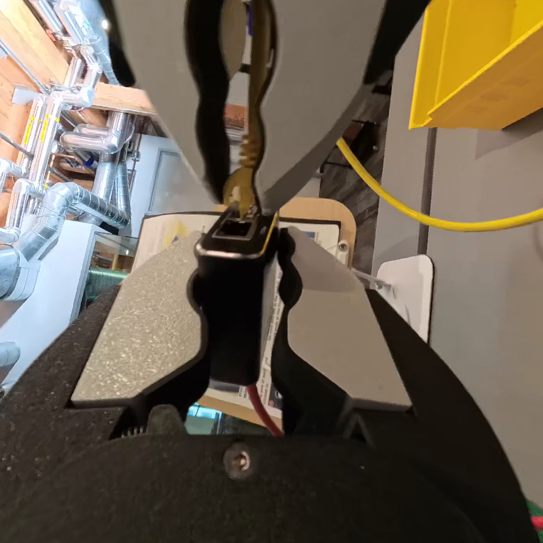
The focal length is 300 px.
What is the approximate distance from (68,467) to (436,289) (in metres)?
0.476

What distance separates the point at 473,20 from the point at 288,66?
46.3cm

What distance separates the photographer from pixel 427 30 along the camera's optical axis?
0.366 meters

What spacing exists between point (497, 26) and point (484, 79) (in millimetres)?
179

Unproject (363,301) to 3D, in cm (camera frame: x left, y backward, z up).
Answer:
(-2.6, -9.2, -0.8)

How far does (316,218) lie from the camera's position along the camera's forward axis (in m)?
0.456

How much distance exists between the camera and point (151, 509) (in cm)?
4.5

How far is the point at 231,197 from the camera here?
107 millimetres

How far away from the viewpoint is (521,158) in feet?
1.110

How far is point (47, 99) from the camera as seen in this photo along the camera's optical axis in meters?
2.384

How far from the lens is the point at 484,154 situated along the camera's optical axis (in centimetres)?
39.1

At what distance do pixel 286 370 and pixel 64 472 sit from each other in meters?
0.045

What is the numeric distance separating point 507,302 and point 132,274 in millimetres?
376

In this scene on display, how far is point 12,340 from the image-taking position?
2.470 meters

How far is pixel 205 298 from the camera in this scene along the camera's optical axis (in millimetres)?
99

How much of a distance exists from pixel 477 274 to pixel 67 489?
43.1 centimetres

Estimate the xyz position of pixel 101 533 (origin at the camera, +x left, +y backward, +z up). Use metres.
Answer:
(0.024, -0.042, -0.036)

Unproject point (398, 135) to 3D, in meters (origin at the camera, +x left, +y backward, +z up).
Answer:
(-0.257, -0.624, 0.287)
